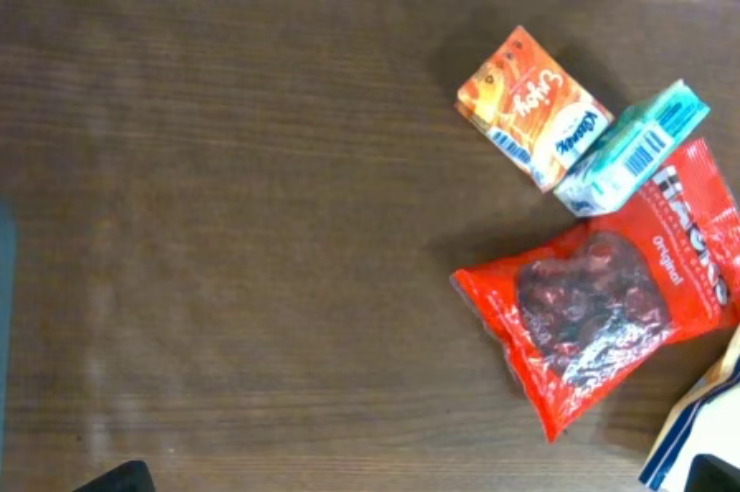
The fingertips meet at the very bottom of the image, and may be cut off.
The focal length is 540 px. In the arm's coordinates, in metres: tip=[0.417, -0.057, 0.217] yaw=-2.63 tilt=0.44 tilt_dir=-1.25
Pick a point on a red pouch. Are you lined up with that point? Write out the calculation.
Red pouch: pixel (645, 279)
Where the gripper would land: (387, 346)
Gap right in the picture ≈ 0.141 m
Gap up in the picture ≈ 0.041 m
Picture right, in the arm's axes = (cos(yaw), sin(yaw)) = (cos(-2.63), sin(-2.63)) = (-0.872, -0.490)
Picture up, in the arm's axes = (-sin(yaw), cos(yaw)) = (0.490, -0.872)
Move = gap right × picture right + gap up × picture up = 0.141 × (-0.872, -0.490) + 0.041 × (0.490, -0.872) = (-0.103, -0.105) m
Goal = tip + move = (0.417, -0.057) + (-0.103, -0.105) = (0.314, -0.162) m
Length of the move = √((-0.103)² + (-0.105)²) = 0.147 m
Lined up (within 0.02 m)? 0.147 ≥ 0.02, so no
